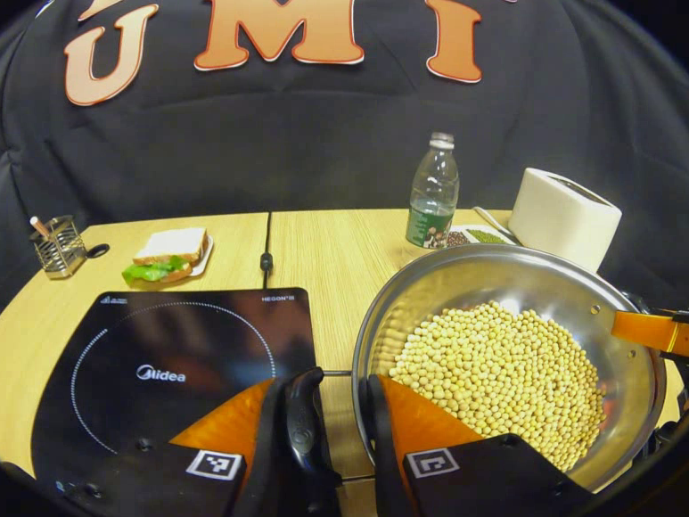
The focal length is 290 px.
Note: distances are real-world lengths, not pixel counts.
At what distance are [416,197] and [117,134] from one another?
2.284ft

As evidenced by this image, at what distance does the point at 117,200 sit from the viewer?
57.0cm

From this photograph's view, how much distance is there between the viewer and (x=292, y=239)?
503mm

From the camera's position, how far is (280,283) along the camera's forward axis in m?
0.39

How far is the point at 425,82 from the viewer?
48.4 cm

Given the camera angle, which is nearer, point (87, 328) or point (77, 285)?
point (87, 328)

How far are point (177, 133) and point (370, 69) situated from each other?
452 mm

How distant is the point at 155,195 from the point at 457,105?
776mm

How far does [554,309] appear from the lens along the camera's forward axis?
245 millimetres

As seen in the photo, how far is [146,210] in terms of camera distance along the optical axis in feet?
2.00

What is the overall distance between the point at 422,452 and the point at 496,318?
225 millimetres

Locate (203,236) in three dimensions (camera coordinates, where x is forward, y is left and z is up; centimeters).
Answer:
(44.5, 24.1, 4.2)

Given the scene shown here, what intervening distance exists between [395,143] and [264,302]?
1.603ft

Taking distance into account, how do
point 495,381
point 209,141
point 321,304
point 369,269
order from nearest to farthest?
point 495,381, point 321,304, point 369,269, point 209,141

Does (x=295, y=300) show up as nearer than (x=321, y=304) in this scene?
Yes

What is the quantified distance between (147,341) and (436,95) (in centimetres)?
70.1

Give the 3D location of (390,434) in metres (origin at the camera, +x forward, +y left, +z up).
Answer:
(0.083, -0.018, -0.072)

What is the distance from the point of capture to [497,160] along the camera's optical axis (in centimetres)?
63.0

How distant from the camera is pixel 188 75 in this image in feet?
1.39

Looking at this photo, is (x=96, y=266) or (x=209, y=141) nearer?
(x=96, y=266)

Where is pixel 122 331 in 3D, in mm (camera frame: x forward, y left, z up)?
(222, 230, -90)

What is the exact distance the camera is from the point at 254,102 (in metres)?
0.50

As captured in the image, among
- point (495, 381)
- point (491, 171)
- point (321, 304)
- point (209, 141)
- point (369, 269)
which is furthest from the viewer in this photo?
point (491, 171)
